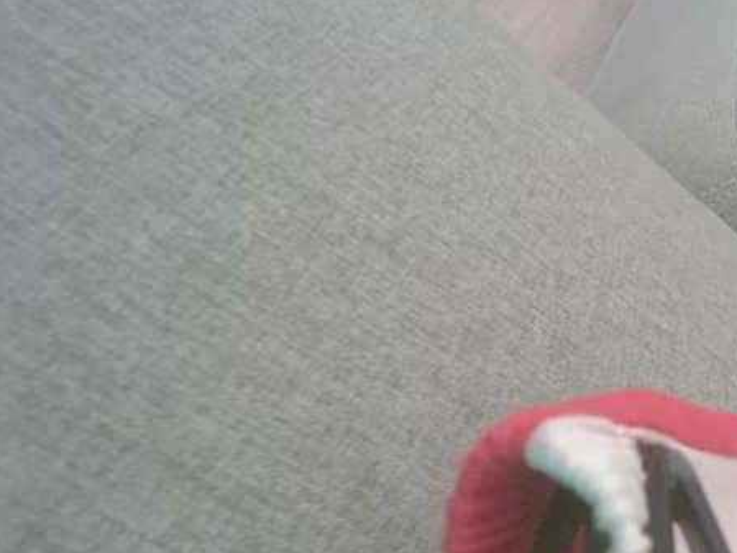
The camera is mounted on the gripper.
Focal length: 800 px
- the spot at pixel x=445, y=301 camera distance (metres): 0.164
- sensor-to-spot at pixel x=324, y=481 distance (metres): 0.126
- farther item, the spot at pixel x=560, y=242 vs the spot at pixel x=319, y=324: spot at pixel x=560, y=242
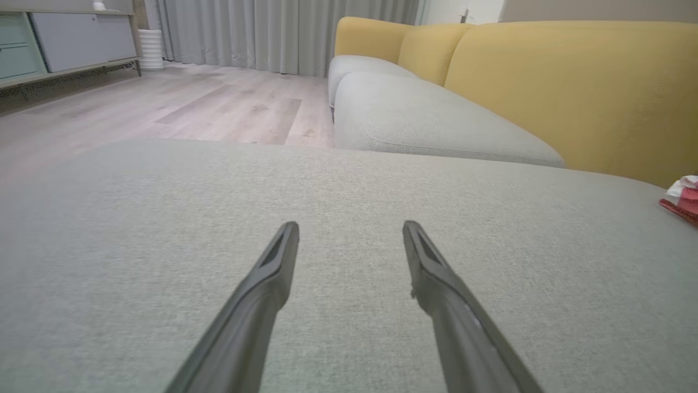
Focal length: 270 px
- the cabinet at x=66, y=41 camera distance (metres): 1.550
- sensor-to-spot at pixel x=103, y=48 distance (metres): 1.868
- farther item, the spot at pixel x=420, y=361 vs the spot at pixel x=583, y=274: spot at pixel x=583, y=274
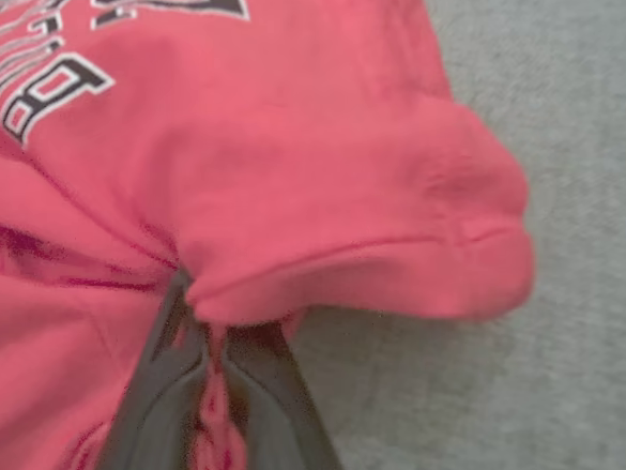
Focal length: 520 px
- the spot at pixel x=470, y=357 camera distance (metres): 0.103
- sensor-to-spot at pixel x=360, y=455 distance (metres): 0.094
- farther item, the spot at pixel x=597, y=10 vs the spot at pixel x=592, y=106: spot at pixel x=597, y=10
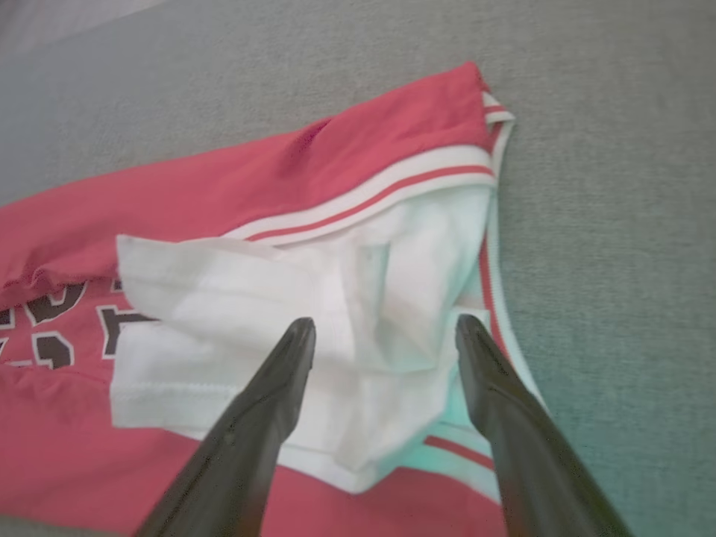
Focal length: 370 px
- the garment at x=200, y=187 camera distance (metres): 0.182
- sensor-to-spot at pixel x=139, y=377 distance (metres): 0.137
- farther item, the spot at pixel x=48, y=219 vs the spot at pixel x=354, y=380: spot at pixel x=48, y=219
